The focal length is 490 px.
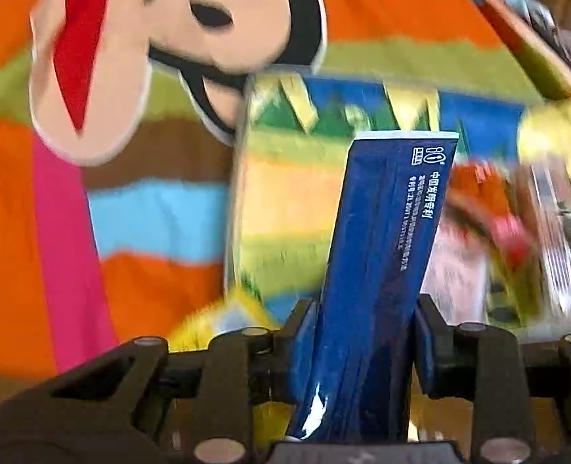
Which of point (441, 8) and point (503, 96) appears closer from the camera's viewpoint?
point (503, 96)

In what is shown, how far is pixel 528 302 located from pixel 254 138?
0.244 metres

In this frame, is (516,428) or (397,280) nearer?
(516,428)

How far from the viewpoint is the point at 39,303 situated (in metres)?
0.253

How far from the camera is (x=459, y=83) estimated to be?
1.448ft

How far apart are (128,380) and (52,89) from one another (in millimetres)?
328

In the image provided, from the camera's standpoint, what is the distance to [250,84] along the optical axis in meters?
0.393

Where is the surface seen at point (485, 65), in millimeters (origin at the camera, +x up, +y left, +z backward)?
(173, -206, -456)

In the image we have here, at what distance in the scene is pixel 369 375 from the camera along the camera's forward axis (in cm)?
12.9

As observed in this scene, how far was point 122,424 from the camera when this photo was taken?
0.225 ft

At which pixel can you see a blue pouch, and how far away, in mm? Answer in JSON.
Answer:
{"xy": [382, 262], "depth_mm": 128}

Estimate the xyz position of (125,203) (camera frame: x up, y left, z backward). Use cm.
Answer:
(1.8, 11.1, -32.2)

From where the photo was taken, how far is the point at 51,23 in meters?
0.333

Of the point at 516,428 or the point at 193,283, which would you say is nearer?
the point at 516,428

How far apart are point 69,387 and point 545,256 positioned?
11.44 inches

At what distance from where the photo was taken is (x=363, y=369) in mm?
129

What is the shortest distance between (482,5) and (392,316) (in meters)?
0.515

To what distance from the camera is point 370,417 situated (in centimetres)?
12.9
